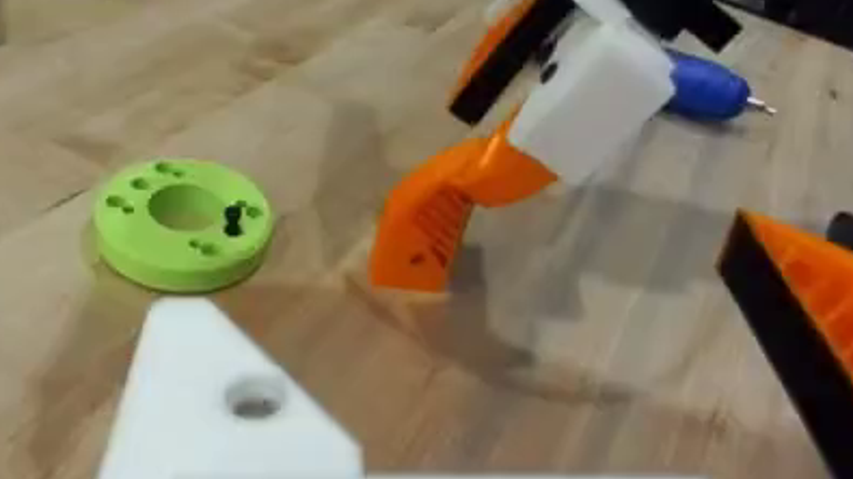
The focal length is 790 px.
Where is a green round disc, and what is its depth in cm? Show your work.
Position in the image: (182, 212)
Opposite edges: (96, 226), (273, 226)
Size in pixels = 273 - 96 = 177 px
Physical size: about 8.5 cm
Distance from the camera = focal length * physical size / size in pixels = 790 * 8.5 / 177 = 37.9 cm
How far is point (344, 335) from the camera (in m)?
0.378
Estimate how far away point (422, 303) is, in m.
0.407
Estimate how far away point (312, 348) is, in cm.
36.7
